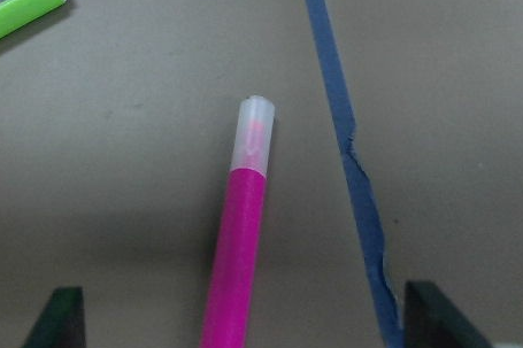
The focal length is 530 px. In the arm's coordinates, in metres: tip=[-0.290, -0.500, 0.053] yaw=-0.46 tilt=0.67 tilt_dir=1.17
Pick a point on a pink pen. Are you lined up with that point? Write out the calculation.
Pink pen: pixel (230, 287)
Where the gripper would land if it went straight down: (240, 324)
Offset right in the picture ~ -0.003 m
Offset up in the picture ~ 0.012 m
Picture right, in the arm's axes = (cos(yaw), sin(yaw)) = (cos(-0.46), sin(-0.46)) = (0.896, -0.444)
Picture up, in the arm's axes = (-sin(yaw), cos(yaw)) = (0.444, 0.896)
Move = offset right * picture right + offset up * picture up = -0.003 * (0.896, -0.444) + 0.012 * (0.444, 0.896) = (0.003, 0.012) m
Goal = tip + move = (-0.290, -0.500) + (0.003, 0.012) = (-0.287, -0.488) m
Length of the move = sqrt(0.003**2 + 0.012**2) = 0.012 m
Lined up (within 0.02 m)? 0.012 < 0.02, so yes
